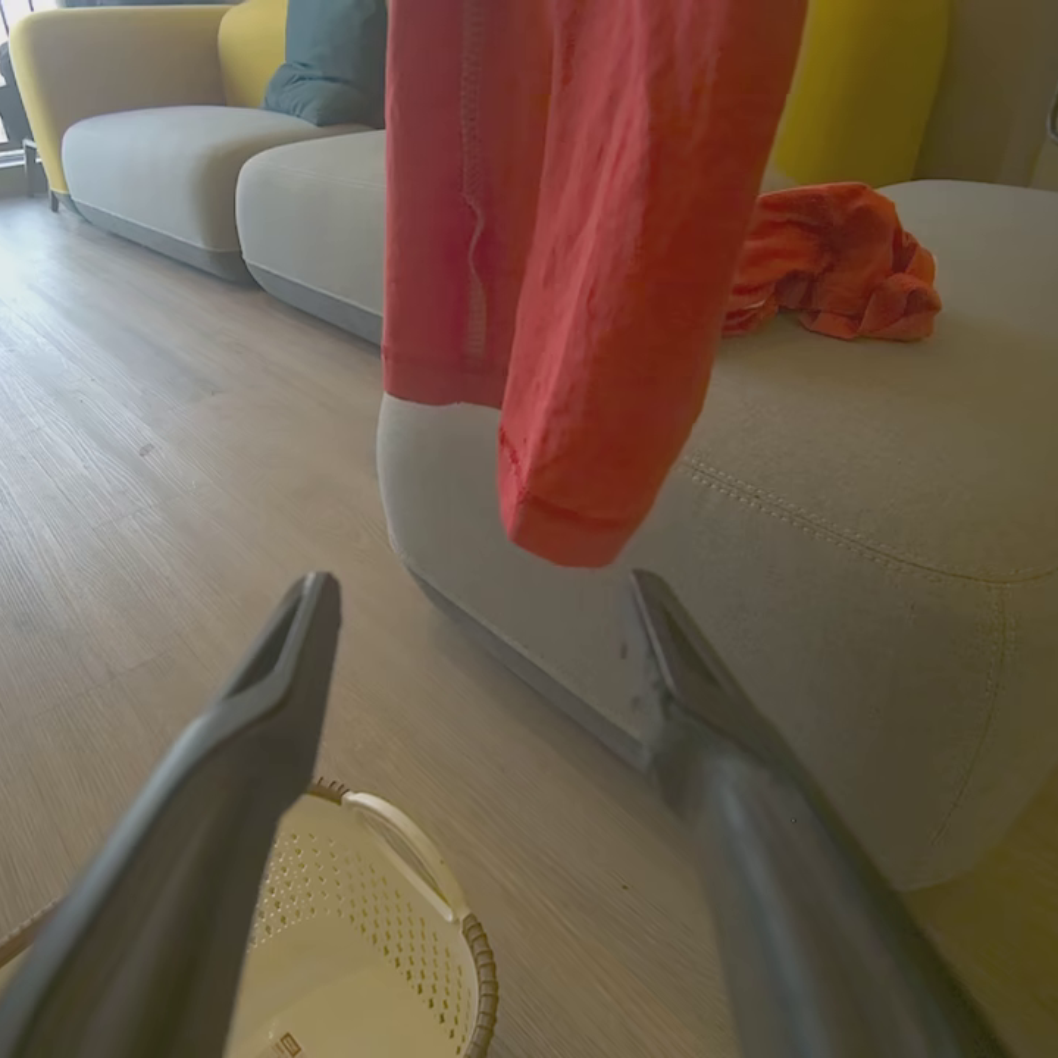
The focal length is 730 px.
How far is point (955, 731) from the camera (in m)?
0.374
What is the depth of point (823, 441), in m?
0.429
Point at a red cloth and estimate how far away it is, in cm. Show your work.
Location: (833, 266)
Opposite edges: (831, 335), (835, 184)
Size in pixels = √((835 - 831)² + (335 - 184)²) = 151 px
Actual size ≈ 10.2 cm
Depth = focal length · actual size / size in pixels = 730 · 10.2 / 151 = 49.3 cm
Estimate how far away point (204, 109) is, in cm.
209.2
